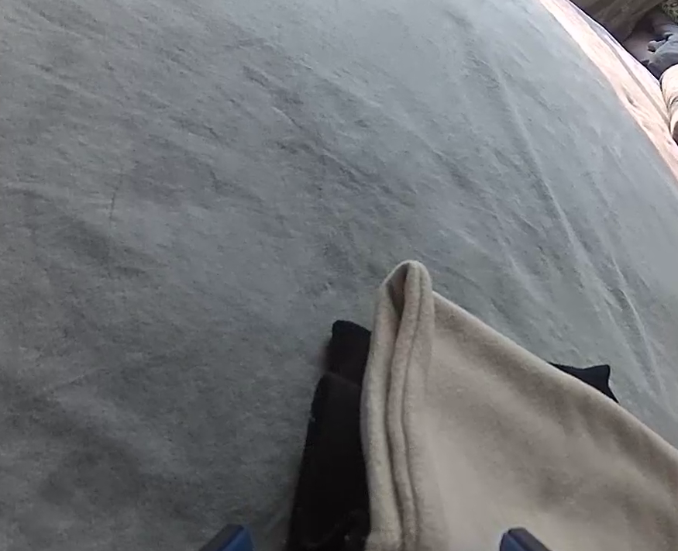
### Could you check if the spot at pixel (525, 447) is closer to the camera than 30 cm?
Yes.

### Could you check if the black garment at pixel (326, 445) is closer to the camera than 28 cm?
Yes.

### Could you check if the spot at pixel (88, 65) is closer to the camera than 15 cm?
No.

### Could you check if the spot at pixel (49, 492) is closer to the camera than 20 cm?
Yes.

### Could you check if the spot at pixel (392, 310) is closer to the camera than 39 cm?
Yes.

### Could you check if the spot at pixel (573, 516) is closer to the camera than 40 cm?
Yes.

